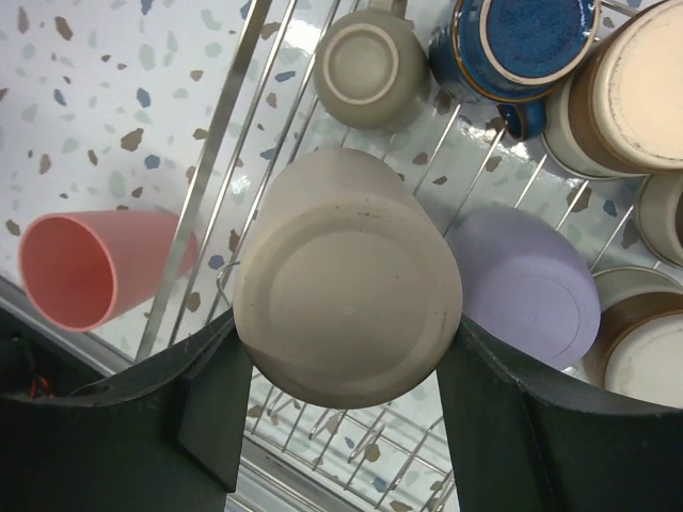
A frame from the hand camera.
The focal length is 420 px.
What's the camera's distance to the spot at (385, 312) (cm)?
10.8cm.
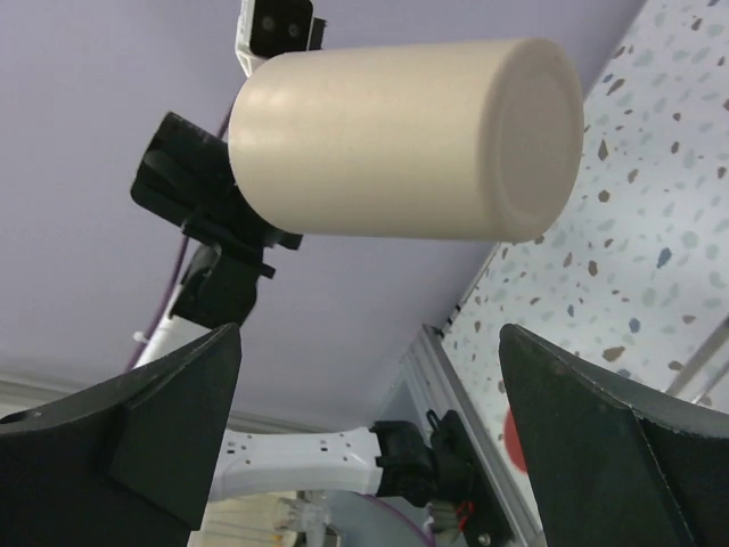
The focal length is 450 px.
What's the camera's distance to the spot at (362, 89) (cm)?
14.9cm.
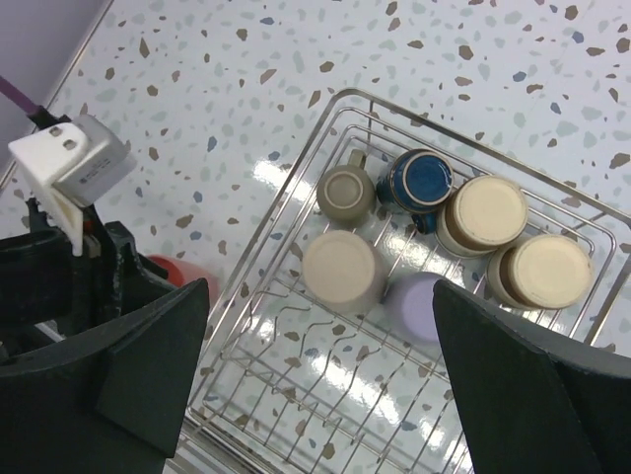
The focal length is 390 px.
What's the camera's distance to the spot at (325, 203) (cm)?
40.2cm.
